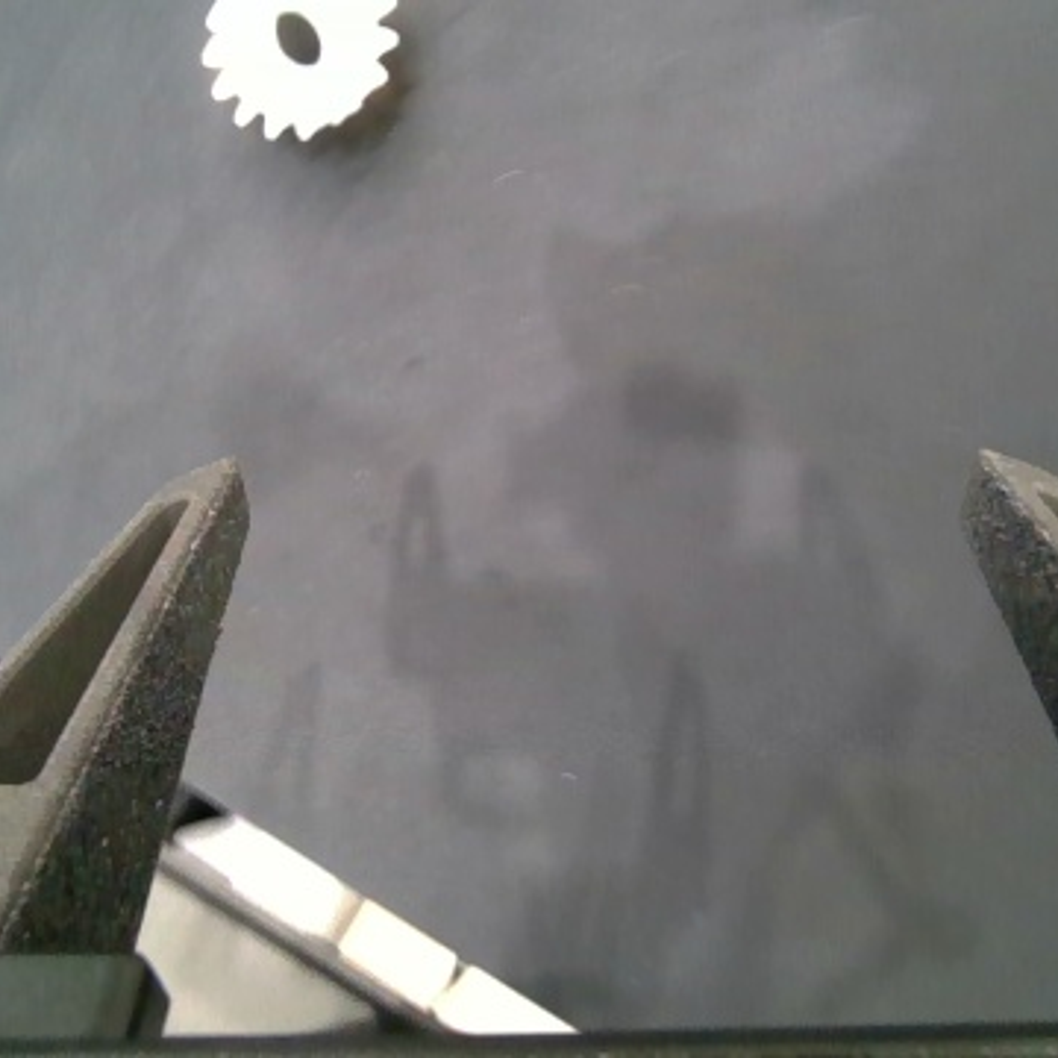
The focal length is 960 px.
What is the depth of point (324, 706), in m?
0.271
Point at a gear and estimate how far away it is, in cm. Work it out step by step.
Location: (295, 54)
Endpoints: (218, 70), (386, 70)
Apparent span = 386 - 218 = 168 px
Physical span ~ 4.0 cm
Depth = focal length * physical span / apparent span = 960 * 4.0 / 168 = 22.9 cm
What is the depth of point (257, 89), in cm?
22.1
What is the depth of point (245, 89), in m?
0.221
